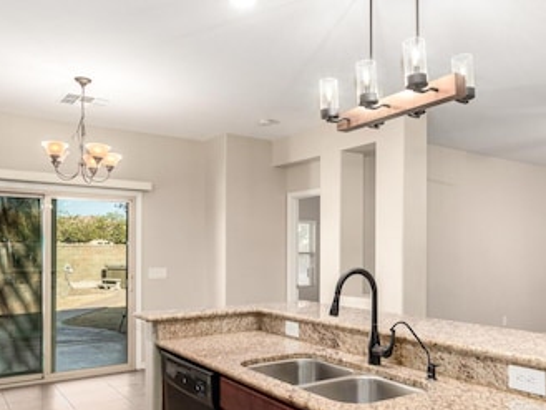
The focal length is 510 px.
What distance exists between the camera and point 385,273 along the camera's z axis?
4.79 meters

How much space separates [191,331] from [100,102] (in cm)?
283

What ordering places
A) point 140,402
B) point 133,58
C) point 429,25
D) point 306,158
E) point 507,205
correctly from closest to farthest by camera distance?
point 429,25
point 133,58
point 140,402
point 306,158
point 507,205

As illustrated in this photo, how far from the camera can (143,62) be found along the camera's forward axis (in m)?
3.93

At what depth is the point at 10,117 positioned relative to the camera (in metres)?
5.42

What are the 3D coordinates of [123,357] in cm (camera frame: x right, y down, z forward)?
(-175, 182, 598)

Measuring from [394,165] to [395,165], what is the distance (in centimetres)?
2

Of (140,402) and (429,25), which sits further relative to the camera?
(140,402)

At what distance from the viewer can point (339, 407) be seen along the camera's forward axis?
5.18 ft

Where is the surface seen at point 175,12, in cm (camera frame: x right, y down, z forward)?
(-56, -112, 313)

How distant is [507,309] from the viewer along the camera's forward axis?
7.22m

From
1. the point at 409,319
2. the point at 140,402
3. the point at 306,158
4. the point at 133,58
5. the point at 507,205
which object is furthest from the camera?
the point at 507,205

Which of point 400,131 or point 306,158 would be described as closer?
point 400,131

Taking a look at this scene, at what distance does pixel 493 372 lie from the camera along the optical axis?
71.3 inches

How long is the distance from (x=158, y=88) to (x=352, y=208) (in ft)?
7.68

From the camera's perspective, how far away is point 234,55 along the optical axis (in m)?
3.78

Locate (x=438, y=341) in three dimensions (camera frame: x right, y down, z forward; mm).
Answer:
(685, 562, 2004)

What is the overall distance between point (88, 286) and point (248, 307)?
318 cm

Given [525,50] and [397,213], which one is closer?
[525,50]

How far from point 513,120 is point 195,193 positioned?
3.79 m

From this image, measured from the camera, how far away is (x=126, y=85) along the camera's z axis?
14.6ft

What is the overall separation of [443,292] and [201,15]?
16.0 ft

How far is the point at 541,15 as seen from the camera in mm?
3016
